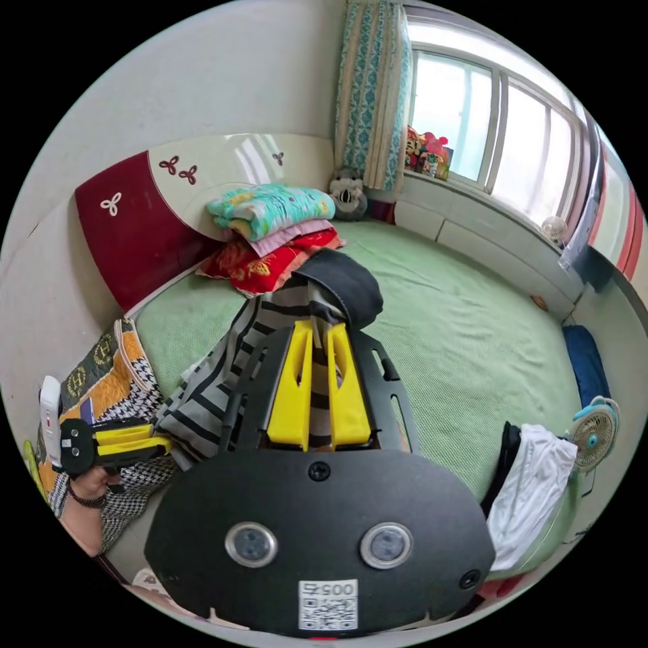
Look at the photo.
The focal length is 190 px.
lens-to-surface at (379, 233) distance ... 113 cm
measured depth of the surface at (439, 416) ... 40 cm
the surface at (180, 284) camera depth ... 65 cm
